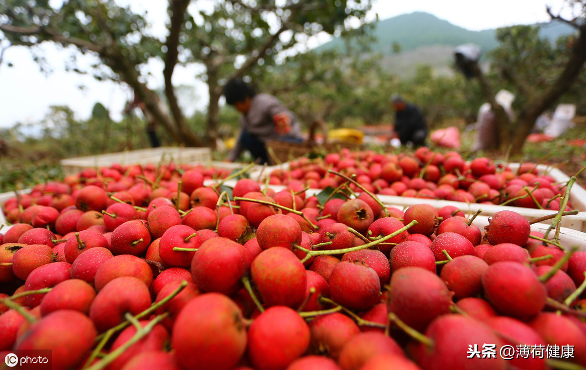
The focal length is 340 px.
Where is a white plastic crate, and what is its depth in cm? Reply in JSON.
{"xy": [138, 158], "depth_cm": 131.5}
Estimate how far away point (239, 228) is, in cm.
49.3
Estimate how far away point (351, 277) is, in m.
0.400
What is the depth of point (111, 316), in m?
0.377
